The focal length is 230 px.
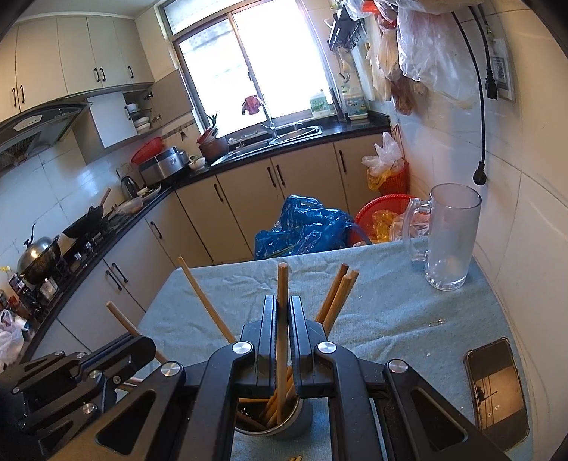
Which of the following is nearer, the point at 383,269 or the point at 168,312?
the point at 383,269

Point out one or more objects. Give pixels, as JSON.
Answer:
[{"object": "cup", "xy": [288, 429]}, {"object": "empty glass mug", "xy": [451, 239]}, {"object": "phone", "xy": [497, 388]}]

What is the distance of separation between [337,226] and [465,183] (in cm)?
40.5

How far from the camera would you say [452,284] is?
29.0 cm

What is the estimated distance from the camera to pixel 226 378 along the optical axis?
6.0 centimetres

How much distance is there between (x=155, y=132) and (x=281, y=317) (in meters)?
2.249

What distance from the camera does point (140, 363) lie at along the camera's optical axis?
103mm

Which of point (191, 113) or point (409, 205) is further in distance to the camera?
point (191, 113)

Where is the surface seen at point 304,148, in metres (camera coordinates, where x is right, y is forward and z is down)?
(0.114, 1.226, -0.460)

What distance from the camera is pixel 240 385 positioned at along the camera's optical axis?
6.2 cm

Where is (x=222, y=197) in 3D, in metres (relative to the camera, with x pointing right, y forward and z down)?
(-0.398, 1.453, -0.221)

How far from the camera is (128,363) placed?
0.092 m

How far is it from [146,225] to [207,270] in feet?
2.944

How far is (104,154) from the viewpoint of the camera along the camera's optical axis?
126.7 cm

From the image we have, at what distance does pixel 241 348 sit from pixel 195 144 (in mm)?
2047

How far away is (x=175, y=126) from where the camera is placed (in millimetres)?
1726

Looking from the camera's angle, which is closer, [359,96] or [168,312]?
[168,312]

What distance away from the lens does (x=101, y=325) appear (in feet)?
2.416
